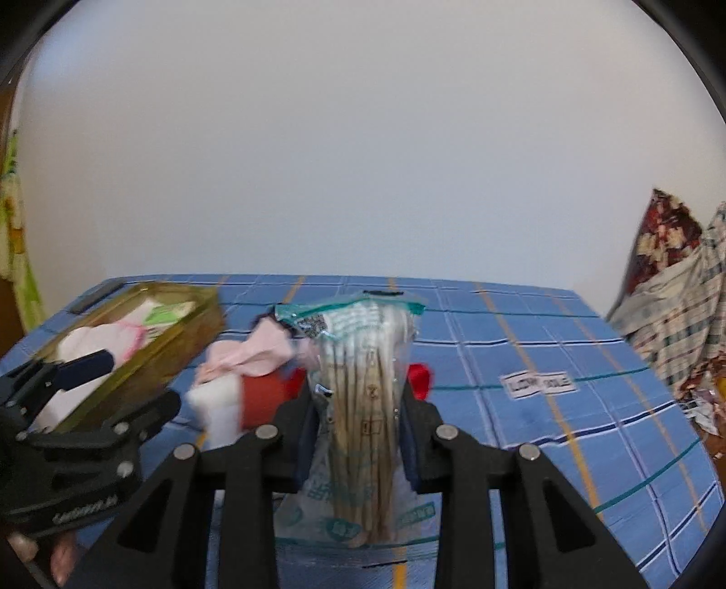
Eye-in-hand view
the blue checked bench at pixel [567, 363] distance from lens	272 mm
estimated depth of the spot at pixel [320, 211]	454 mm
